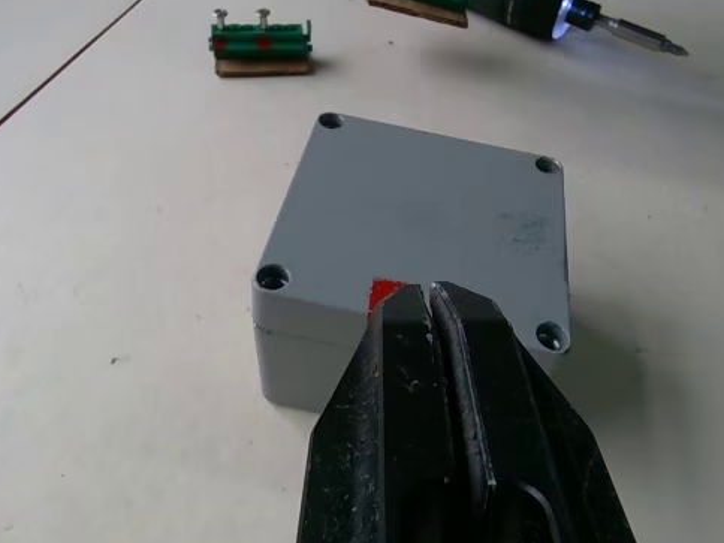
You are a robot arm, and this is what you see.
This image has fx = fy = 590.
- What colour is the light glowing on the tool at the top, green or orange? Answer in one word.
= White
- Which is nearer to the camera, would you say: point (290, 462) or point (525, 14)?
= point (290, 462)
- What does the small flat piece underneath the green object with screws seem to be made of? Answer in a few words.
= Wood, by the look of it
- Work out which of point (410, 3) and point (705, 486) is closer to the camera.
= point (705, 486)
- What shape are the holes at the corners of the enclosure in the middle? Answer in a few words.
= Round
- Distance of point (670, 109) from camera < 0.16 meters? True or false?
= False
